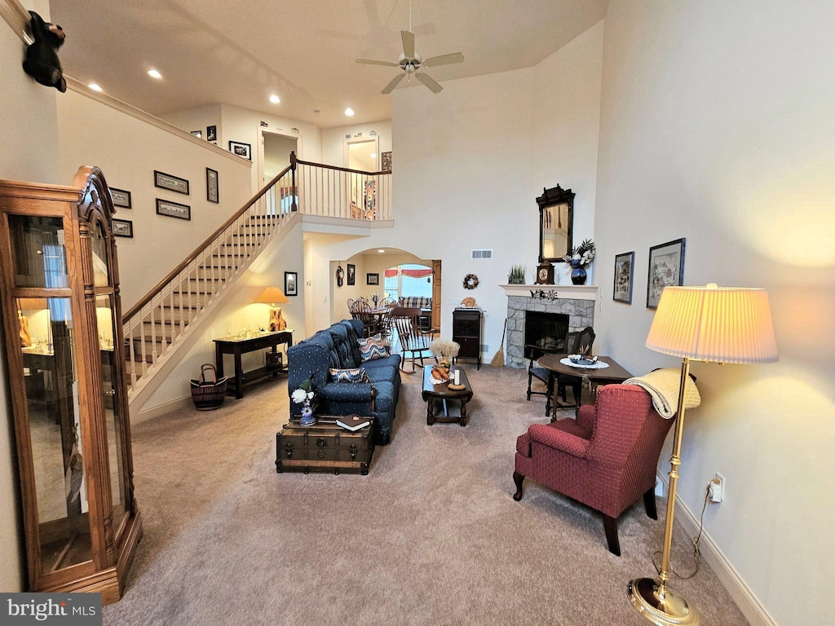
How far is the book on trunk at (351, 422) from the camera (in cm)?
287.9
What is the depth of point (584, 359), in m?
3.543
